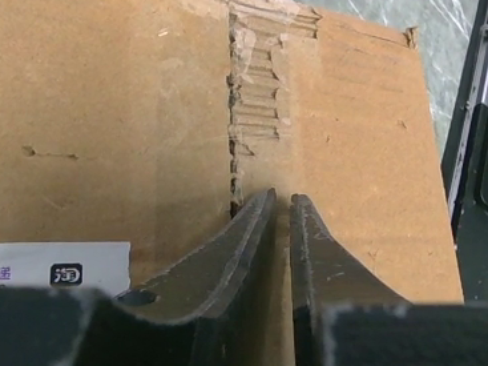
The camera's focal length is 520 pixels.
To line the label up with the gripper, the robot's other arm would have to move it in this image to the right.
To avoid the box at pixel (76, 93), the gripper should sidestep right.
